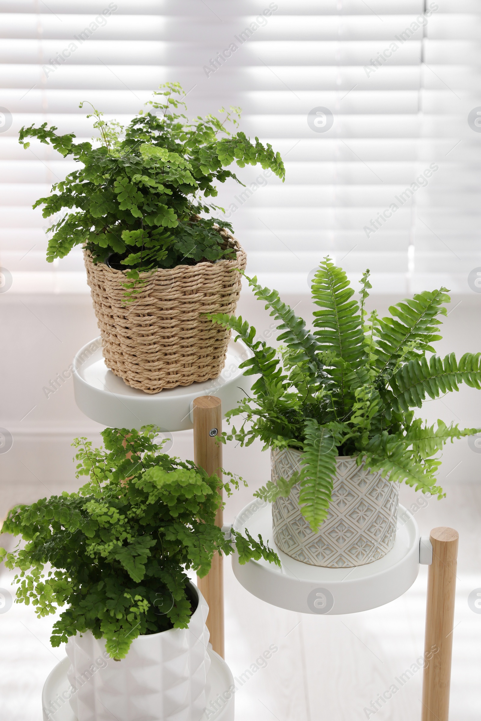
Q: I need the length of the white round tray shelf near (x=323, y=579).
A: Approx. 0.188 metres.
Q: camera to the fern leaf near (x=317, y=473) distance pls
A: Approx. 0.936 metres.
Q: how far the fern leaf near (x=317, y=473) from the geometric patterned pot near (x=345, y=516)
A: Approx. 0.092 metres.
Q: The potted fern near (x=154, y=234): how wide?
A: Approx. 0.264 metres.
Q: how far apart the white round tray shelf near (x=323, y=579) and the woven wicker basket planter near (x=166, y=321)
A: Approx. 0.320 metres.
